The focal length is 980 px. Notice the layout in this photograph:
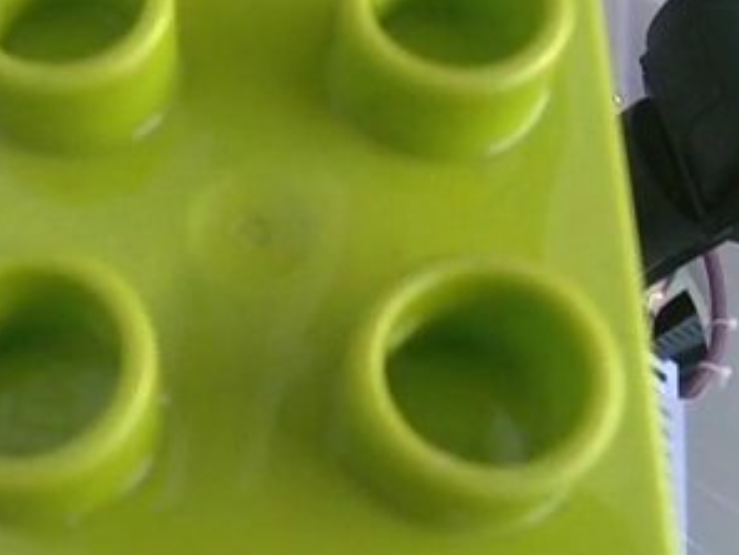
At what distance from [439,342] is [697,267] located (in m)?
0.518

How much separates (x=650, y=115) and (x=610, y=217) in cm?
37.7

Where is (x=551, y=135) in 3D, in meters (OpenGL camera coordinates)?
(0.008, 0.006, -0.045)

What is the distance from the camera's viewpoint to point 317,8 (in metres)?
0.047

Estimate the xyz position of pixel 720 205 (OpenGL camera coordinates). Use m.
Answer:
(0.124, 0.024, -0.378)

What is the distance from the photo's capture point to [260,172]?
43mm

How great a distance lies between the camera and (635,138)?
0.405 meters

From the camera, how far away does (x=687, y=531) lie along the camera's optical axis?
423 millimetres

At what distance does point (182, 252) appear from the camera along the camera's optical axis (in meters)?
0.040

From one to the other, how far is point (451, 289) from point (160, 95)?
0.015 m

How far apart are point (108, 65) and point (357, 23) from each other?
0.011 metres

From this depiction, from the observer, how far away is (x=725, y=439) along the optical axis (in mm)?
476

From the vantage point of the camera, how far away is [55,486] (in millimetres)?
33

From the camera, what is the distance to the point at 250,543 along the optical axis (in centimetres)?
3.5

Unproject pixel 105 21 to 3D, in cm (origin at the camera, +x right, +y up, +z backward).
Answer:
(-1.2, 1.2, -4.5)

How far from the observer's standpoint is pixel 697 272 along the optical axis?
0.532 metres
